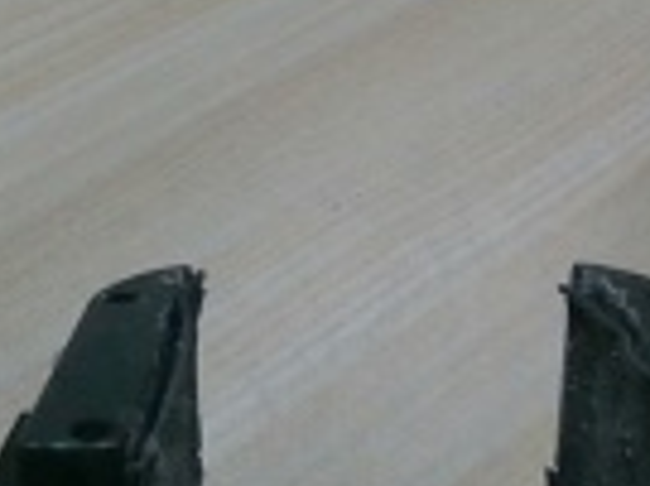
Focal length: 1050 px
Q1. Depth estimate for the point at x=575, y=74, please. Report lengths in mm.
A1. approximately 214 mm

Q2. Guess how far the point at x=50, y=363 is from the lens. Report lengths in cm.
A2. approximately 16.0 cm

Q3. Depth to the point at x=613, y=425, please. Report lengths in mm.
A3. approximately 89 mm

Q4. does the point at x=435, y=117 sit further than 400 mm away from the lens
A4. no

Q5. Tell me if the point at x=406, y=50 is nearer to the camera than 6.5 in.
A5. no

